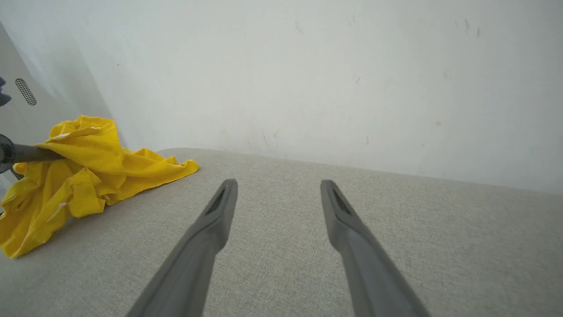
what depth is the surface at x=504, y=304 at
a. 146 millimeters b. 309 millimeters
a

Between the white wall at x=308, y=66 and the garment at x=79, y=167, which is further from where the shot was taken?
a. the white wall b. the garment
a

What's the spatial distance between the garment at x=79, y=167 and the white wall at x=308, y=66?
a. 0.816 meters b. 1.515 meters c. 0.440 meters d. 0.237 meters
c

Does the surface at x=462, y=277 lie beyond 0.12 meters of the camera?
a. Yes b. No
a

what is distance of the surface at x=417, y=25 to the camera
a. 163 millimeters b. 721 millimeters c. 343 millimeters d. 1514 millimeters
c

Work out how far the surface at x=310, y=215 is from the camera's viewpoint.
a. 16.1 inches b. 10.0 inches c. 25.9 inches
b

